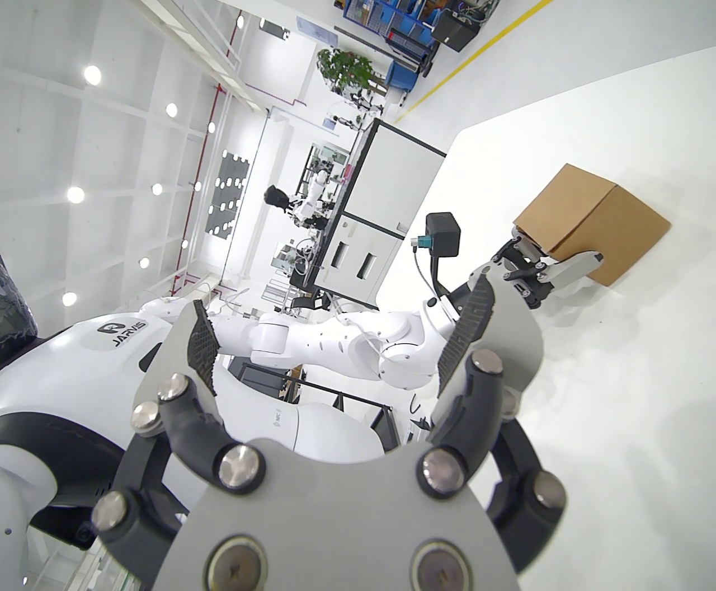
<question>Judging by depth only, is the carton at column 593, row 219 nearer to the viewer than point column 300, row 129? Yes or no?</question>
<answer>yes</answer>
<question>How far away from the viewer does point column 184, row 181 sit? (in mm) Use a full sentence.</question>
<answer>Along the camera's viewing axis, point column 184, row 181 is 5551 mm out.</answer>
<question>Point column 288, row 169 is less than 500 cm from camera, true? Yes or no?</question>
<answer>no</answer>
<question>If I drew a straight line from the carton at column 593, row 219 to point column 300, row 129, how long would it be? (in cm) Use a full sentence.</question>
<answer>Point column 300, row 129 lies at a distance from the carton at column 593, row 219 of about 662.3 cm.</answer>
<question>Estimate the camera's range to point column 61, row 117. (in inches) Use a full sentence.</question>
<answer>The distance between the lens and point column 61, row 117 is 110.7 in.</answer>
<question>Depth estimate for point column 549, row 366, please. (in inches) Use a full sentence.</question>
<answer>In camera coordinates, point column 549, row 366 has a depth of 11.8 in.</answer>
